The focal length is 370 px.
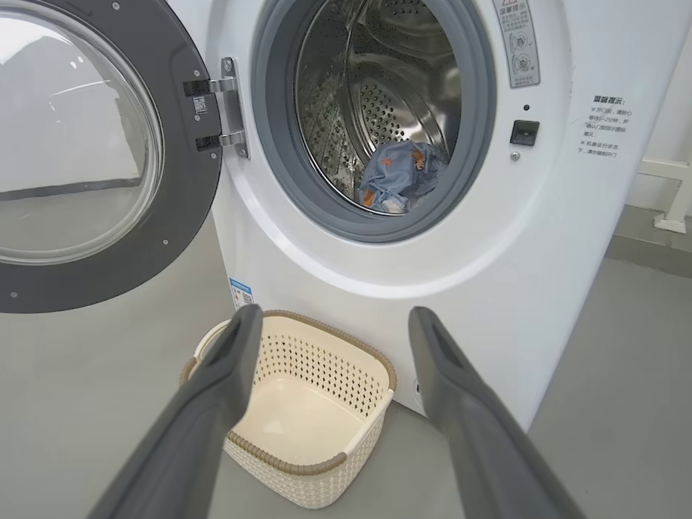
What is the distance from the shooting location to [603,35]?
28.1cm

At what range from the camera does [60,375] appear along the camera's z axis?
71.0 centimetres

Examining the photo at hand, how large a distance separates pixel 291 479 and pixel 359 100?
0.721m

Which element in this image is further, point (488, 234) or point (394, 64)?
point (394, 64)

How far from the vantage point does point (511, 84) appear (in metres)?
0.345

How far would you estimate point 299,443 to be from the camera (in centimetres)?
57.9

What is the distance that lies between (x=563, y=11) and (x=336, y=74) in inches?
20.42

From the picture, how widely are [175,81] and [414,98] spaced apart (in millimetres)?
476

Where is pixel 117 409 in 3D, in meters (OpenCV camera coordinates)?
(-0.412, 0.271, 0.639)

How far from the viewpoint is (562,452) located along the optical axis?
1.837 feet

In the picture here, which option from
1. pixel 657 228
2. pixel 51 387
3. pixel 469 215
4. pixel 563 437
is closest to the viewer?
pixel 469 215

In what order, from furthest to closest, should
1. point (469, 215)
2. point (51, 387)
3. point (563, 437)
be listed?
point (51, 387)
point (563, 437)
point (469, 215)

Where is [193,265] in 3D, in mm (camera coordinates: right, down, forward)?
(-450, 18, 1069)

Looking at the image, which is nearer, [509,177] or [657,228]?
[509,177]

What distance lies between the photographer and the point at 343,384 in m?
0.625

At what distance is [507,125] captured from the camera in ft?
1.191

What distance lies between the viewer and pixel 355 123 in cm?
82.4

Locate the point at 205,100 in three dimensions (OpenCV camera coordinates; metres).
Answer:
(-0.194, -0.221, 0.495)

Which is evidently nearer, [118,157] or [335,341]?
[118,157]

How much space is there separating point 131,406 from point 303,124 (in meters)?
0.584

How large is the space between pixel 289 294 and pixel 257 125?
0.931 feet

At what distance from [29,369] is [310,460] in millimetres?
638

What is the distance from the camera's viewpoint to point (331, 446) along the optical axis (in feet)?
1.884
